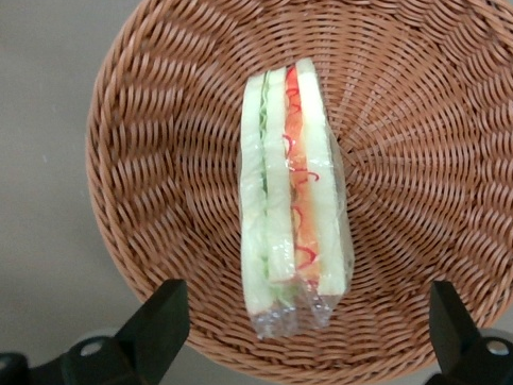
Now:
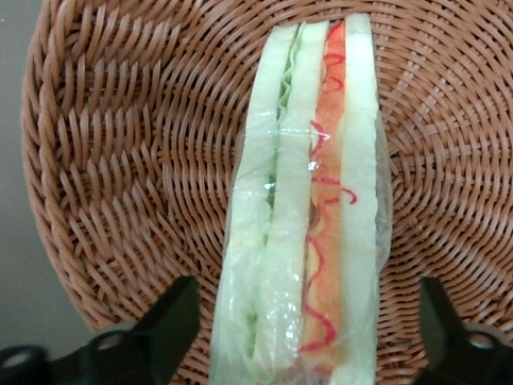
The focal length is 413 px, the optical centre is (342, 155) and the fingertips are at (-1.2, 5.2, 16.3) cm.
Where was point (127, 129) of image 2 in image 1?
[157, 168]
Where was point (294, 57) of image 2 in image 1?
[266, 96]
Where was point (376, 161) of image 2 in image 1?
[328, 152]
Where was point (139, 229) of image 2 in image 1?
[176, 241]
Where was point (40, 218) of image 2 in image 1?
[108, 240]
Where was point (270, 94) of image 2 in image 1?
[253, 123]
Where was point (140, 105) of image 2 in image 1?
[163, 150]
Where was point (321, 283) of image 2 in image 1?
[303, 229]
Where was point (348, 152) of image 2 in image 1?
[309, 149]
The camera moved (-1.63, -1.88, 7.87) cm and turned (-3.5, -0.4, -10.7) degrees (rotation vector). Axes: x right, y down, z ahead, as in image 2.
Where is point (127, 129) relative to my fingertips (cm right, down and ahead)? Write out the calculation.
In image 1: (157, 168)
Lens distortion: small
With the camera's turn undone = (157, 168) rotated by (3.5, 0.4, 10.7) degrees = (163, 109)
Disparity in x = 163 - 127 = 36 px
Pixels from centre = 163 - 342 = -179 px
Depth = (focal length * move right - pixels from centre * move ahead) / disparity = (413 * (-1.63) - (-179) * 7.87) / 36 = (-673.19 - (-1408.73)) / 36 = 735.54 / 36 = 20.4 cm
Right of the camera = (x - centre x) * depth / focal length = (127 - 342) * 20.4 / 413 = -10.6 cm
Down from the camera = (y - centre y) * depth / focal length = (129 - 155) * 20.4 / 413 = -1.3 cm
Offset = (right, down, depth) - fingertips = (-10.6, -1.3, 20.4) - (-1.2, 5.2, 16.3) = (-9.4, -6.5, 4.1) cm
Between the fingers? no
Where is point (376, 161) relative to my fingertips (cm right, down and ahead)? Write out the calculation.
In image 1: (328, 152)
Lens distortion: small
With the camera's turn undone = (328, 152) rotated by (3.5, 0.4, 10.7) degrees = (334, 125)
Disparity in x = 334 - 376 = -42 px
Pixels from centre = 334 - 342 = -8 px
Depth = (focal length * move right - pixels from centre * move ahead) / disparity = (413 * (-1.63) - (-8) * 7.87) / (-42) = (-673.19 - (-62.96)) / (-42) = -610.23 / (-42) = 14.5 cm
Right of the camera = (x - centre x) * depth / focal length = (376 - 342) * 14.5 / 413 = 1.2 cm
Down from the camera = (y - centre y) * depth / focal length = (161 - 155) * 14.5 / 413 = 0.2 cm
Offset = (right, down, depth) - fingertips = (1.2, 0.2, 14.5) - (-1.2, 5.2, 16.3) = (2.4, -5.0, -1.8) cm
Between the fingers? no
